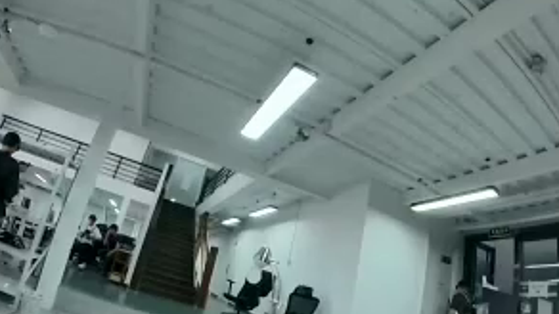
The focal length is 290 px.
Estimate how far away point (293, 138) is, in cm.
380.0
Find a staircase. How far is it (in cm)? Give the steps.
Position in the image: (165, 265)
Opposite edges: (144, 243), (194, 257)
Size in the image = √((194 - 144)² + (257 - 243)²) = 52 px
Real size ≈ 98.4 cm
Distance from the camera = focal length × real size / size in the image = 290 × 98.4 / 52 = 548.8 cm
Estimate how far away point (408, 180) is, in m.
4.06
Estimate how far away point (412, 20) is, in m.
1.75
